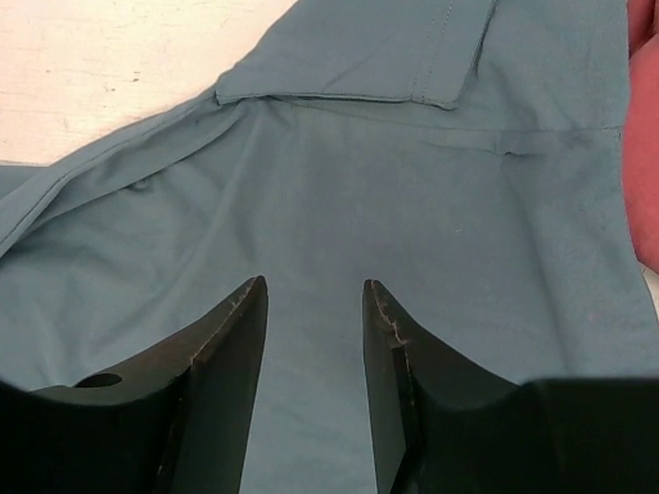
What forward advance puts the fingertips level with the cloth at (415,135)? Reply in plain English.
The cloth at (415,135): 0.122m.

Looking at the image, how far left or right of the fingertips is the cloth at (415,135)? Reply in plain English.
0.047m to the right or so.

